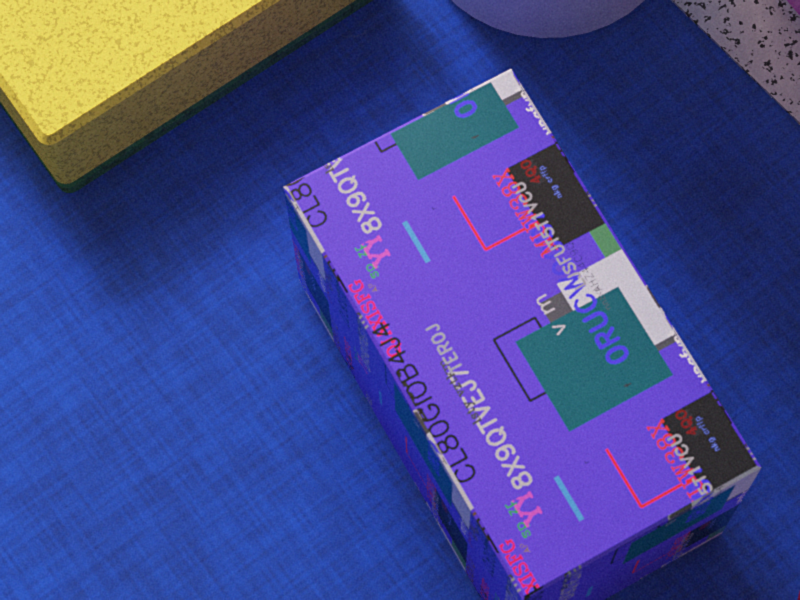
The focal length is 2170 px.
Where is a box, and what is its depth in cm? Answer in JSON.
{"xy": [515, 353], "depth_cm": 50.8}
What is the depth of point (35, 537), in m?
0.569
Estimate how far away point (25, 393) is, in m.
0.582
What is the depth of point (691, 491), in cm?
49.7
